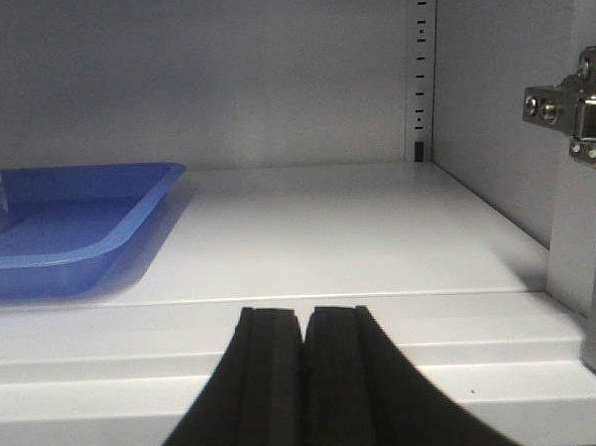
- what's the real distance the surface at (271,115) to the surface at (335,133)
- ~7.9 centimeters
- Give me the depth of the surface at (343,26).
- 56.6 centimeters, roughly.
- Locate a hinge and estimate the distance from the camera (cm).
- (576,105), 18.1 centimeters
